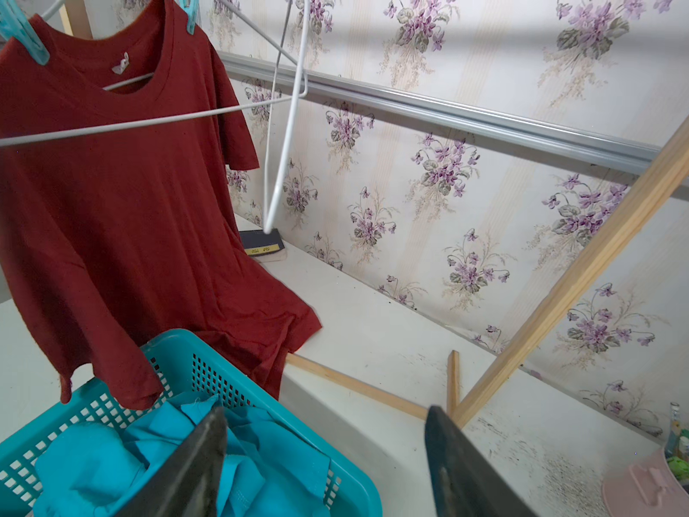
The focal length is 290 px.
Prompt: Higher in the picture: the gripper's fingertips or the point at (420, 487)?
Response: the gripper's fingertips

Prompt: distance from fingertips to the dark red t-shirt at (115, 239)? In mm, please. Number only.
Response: 341

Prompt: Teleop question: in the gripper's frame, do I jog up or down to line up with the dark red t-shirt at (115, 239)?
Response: down

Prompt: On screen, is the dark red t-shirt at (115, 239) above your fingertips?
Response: yes

